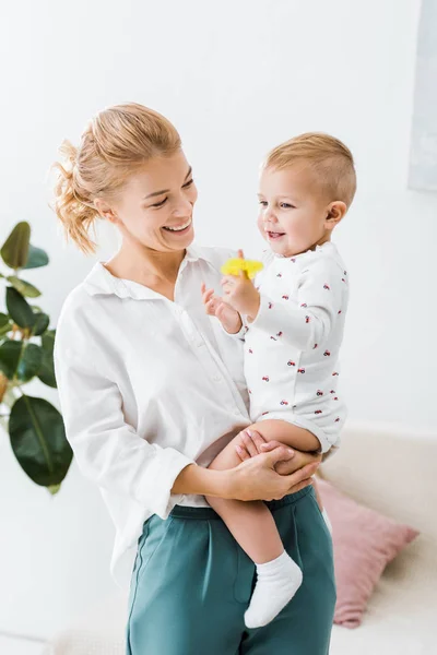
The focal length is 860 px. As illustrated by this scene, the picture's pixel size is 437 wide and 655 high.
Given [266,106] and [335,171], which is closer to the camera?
[335,171]

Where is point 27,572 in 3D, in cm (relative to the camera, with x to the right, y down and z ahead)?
(-71, 91, 320)

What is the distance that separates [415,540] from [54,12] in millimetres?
2072

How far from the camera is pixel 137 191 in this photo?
4.67ft

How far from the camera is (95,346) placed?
4.68 feet

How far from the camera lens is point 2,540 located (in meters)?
3.21

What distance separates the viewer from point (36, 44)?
291 cm

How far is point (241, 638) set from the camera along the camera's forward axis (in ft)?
4.87

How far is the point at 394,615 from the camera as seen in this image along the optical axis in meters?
2.40

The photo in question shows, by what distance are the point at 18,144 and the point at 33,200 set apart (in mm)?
200

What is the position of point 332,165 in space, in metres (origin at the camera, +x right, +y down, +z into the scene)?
(0.20, -0.28, 1.49)

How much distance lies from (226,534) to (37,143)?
76.3 inches

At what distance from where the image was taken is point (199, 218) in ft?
9.42

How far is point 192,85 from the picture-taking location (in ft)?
9.14

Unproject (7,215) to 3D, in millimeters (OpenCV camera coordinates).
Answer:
(-749, -397, 3041)

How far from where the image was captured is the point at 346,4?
257 centimetres

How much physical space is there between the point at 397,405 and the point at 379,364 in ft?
0.49

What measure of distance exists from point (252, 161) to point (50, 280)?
2.78 feet

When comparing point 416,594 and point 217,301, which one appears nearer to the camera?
point 217,301

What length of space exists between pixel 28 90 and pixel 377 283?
1360mm

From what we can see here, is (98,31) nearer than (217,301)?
No
